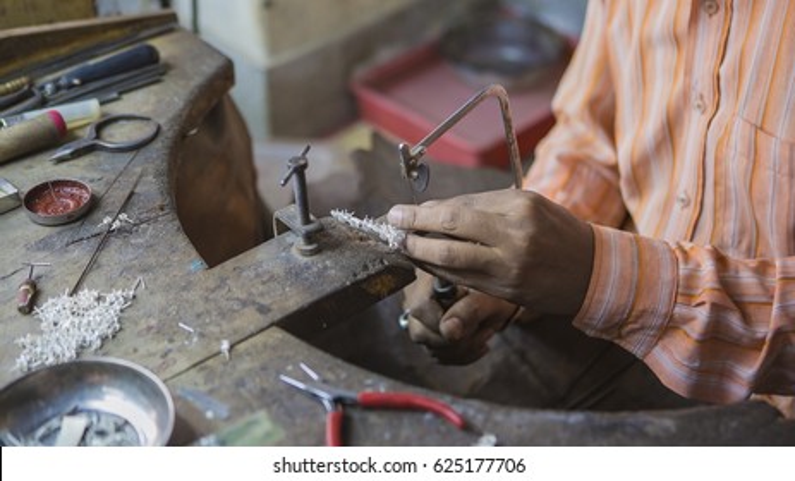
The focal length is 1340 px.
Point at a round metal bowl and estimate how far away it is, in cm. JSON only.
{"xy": [502, 50], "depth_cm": 222.1}
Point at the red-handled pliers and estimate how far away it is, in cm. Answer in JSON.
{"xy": [366, 401], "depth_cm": 92.2}
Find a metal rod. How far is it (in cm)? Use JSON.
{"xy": [105, 236], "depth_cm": 106.8}
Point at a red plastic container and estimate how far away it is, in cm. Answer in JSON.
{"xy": [440, 97], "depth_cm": 212.6}
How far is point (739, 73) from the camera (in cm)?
111.1
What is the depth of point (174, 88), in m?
1.259
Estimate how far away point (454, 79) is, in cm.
216.8
